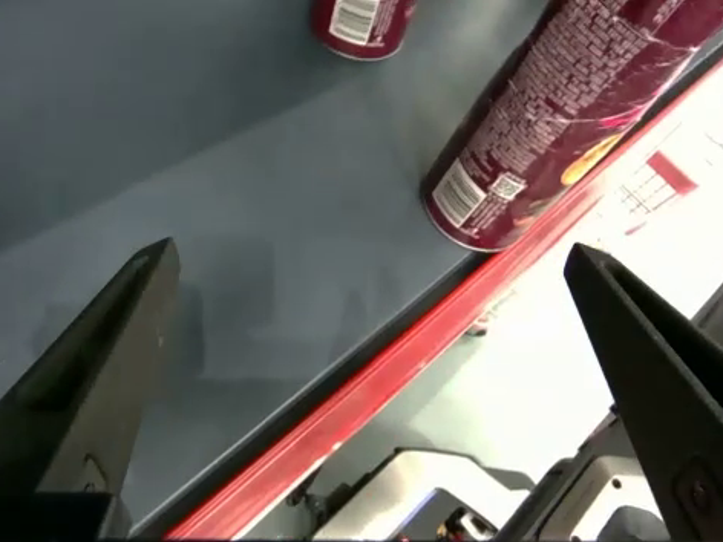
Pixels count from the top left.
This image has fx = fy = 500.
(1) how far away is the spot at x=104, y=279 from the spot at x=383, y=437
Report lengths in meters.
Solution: 0.968 m.
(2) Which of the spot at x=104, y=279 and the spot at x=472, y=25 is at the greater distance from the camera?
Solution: The spot at x=472, y=25.
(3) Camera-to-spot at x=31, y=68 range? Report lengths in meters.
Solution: 0.272 m.
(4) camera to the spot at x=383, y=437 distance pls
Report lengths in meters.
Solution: 1.110 m.
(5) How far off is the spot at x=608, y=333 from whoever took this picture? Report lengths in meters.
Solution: 0.111 m.
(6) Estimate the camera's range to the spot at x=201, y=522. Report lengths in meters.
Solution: 0.196 m.
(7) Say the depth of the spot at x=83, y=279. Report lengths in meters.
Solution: 0.227 m.
